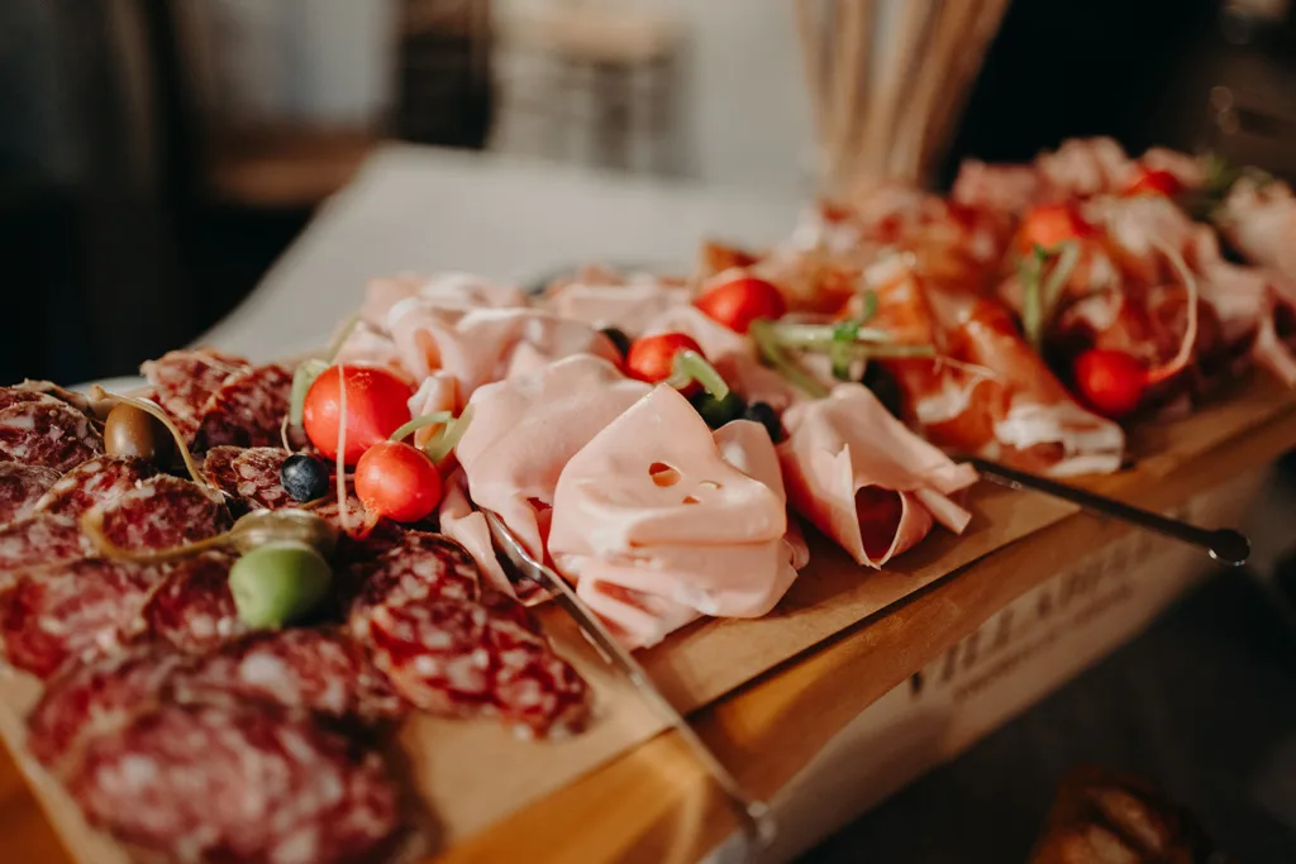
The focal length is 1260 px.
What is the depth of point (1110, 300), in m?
0.466
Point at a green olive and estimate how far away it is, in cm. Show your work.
Position in the image: (279, 583)
Opposite edges: (234, 601), (327, 564)
Size in the image = sqrt((327 - 234)^2 + (601 - 564)^2) = 100 px
Real size ≈ 2.3 cm
Distance = focal length * real size / size in the image = 1260 * 2.3 / 100 = 29.0 cm
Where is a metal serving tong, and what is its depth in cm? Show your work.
Position in the image: (632, 671)
Opposite edges: (484, 510), (771, 838)
Size in the image = sqrt((771 - 484)^2 + (838 - 510)^2) = 436 px
Real size ≈ 10.8 cm
Distance = focal length * real size / size in the image = 1260 * 10.8 / 436 = 31.2 cm
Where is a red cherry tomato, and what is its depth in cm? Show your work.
Position in the image: (362, 410)
Opposite edges: (305, 426), (413, 388)
Size in the image = sqrt((413 - 305)^2 + (426 - 388)^2) = 114 px
Real size ≈ 3.2 cm
Distance = focal length * real size / size in the image = 1260 * 3.2 / 114 = 35.4 cm
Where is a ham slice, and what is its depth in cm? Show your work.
Position in the image: (672, 521)
Opposite edges: (553, 505), (795, 536)
Size in the image = sqrt((795 - 553)^2 + (536 - 505)^2) = 244 px
Real size ≈ 6.3 cm
Distance = focal length * real size / size in the image = 1260 * 6.3 / 244 = 32.5 cm
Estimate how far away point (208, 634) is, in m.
0.298
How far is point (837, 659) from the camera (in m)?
0.333
